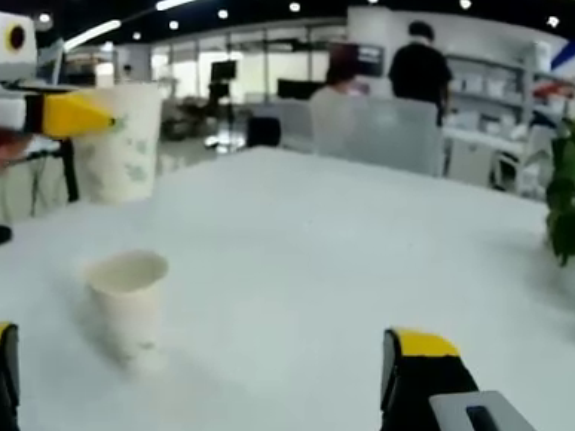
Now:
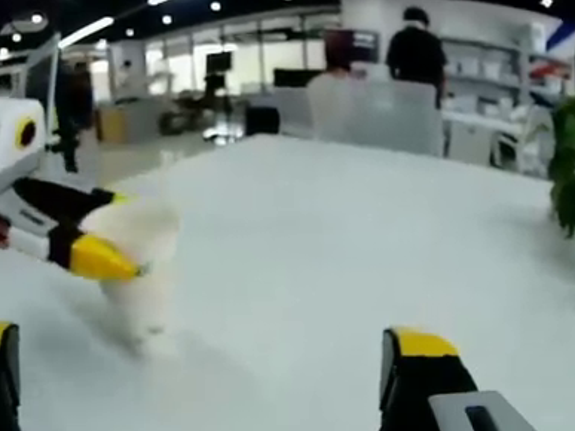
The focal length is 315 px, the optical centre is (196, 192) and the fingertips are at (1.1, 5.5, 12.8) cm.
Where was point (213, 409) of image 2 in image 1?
[202, 422]
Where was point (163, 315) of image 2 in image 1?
[154, 330]
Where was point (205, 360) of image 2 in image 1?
[200, 372]
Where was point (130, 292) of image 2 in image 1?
[121, 307]
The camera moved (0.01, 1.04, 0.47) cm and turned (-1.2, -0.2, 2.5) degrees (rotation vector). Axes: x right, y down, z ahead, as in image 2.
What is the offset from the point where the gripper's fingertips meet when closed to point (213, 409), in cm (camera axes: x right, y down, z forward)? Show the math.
Match in image 1: (202, 422)
Lens distortion: too large to triangulate
Estimated depth ≈ 20.9 cm
Right of the camera ≈ 1.4 cm
Down from the camera ≈ 17.4 cm
Offset = (right, down, depth) - fingertips = (1.4, 17.4, 20.9) - (1.1, 5.5, 12.8) = (0.3, 11.9, 8.1) cm
Between the fingers? no
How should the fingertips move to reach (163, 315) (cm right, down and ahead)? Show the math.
Match in image 1: (154, 330)
Lens distortion: small
With the camera's turn undone = (154, 330) rotated by (1.2, 0.2, -2.5) degrees = (161, 324)
Parallax in y = 324 - 315 = 9 px, too small to triangulate
Estimated depth ≈ 25.6 cm
Right of the camera ≈ -2.8 cm
Down from the camera ≈ 10.6 cm
Offset = (right, down, depth) - fingertips = (-2.8, 10.6, 25.6) - (1.1, 5.5, 12.8) = (-3.9, 5.1, 12.8) cm
Between the fingers? no
